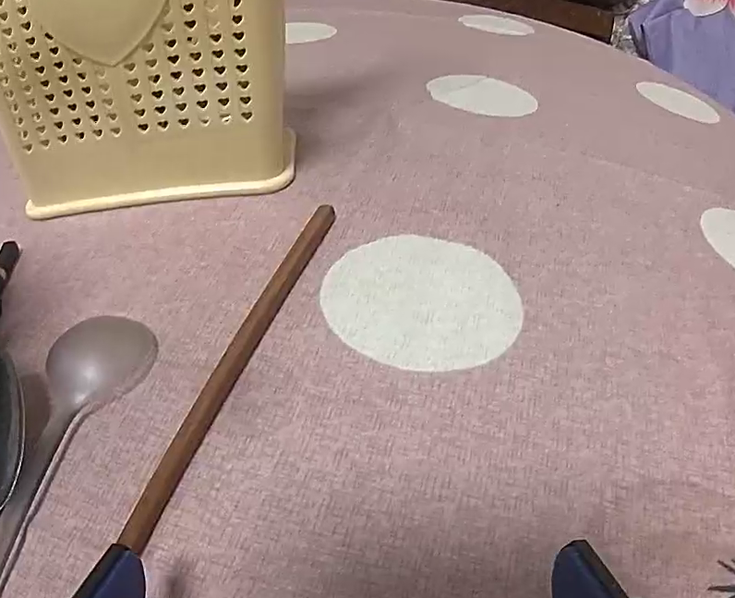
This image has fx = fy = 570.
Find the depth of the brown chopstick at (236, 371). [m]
approx. 0.171 m
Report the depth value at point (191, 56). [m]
approx. 0.203 m
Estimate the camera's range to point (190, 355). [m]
approx. 0.177 m
